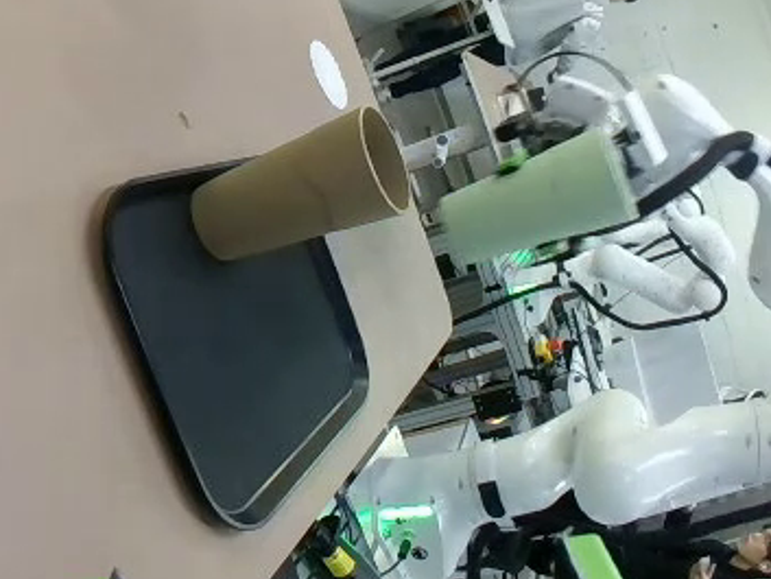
In the actual world, the black tray seen at 252,348 is how far from the tan cup seen at 339,178?
A: 0.038m B: 0.173m C: 0.081m
B: 0.173m

How big is the tan cup seen at 339,178 along its longest side?
A: 0.169m B: 0.079m
A: 0.169m

how wide the tan cup seen at 339,178 is?
A: 0.033m B: 0.069m
B: 0.069m

What's the depth of the tan cup seen at 339,178 in this frame?
A: 0.550m B: 0.896m
A: 0.550m

